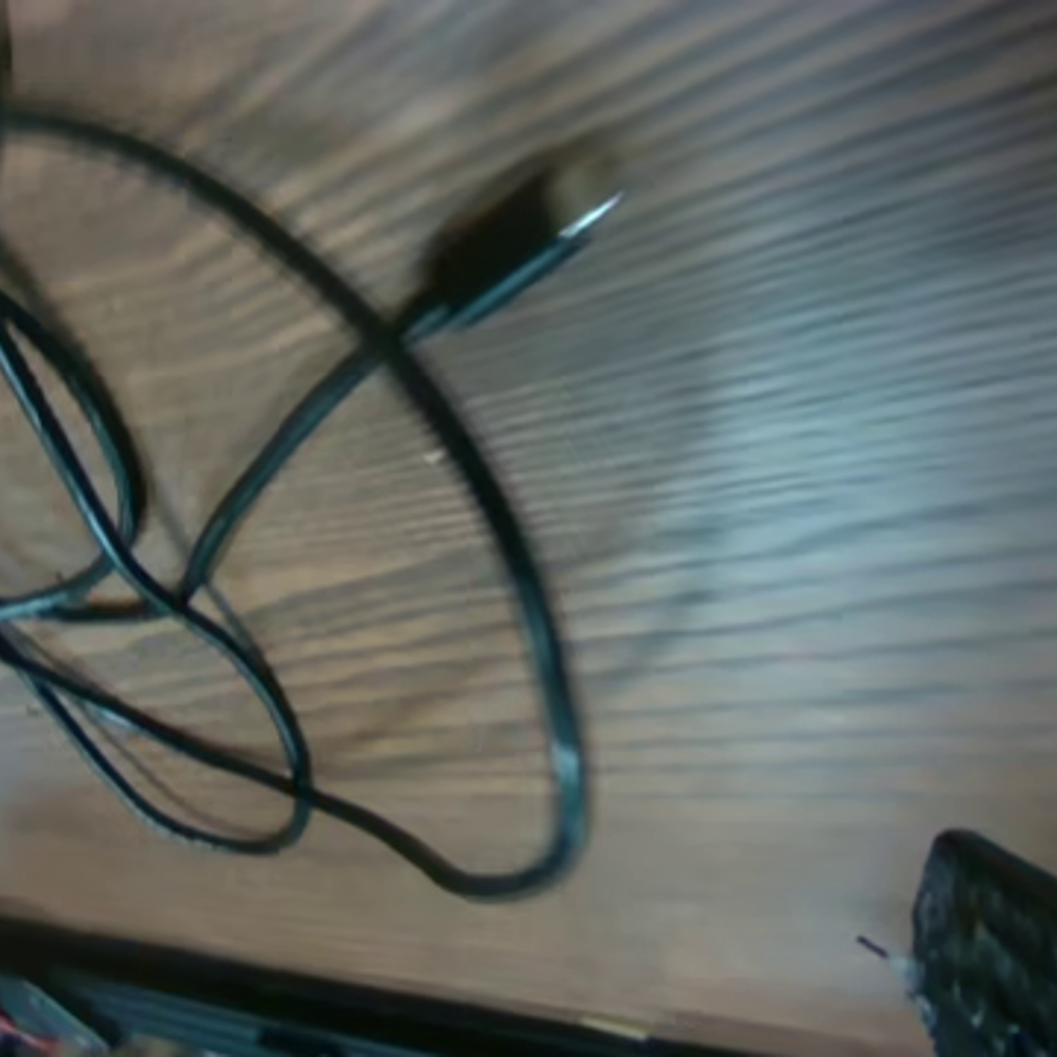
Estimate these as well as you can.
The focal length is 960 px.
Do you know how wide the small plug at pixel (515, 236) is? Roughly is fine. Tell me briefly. Around 13 mm, I'd say.
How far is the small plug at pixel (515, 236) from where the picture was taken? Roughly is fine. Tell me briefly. Approximately 137 mm.
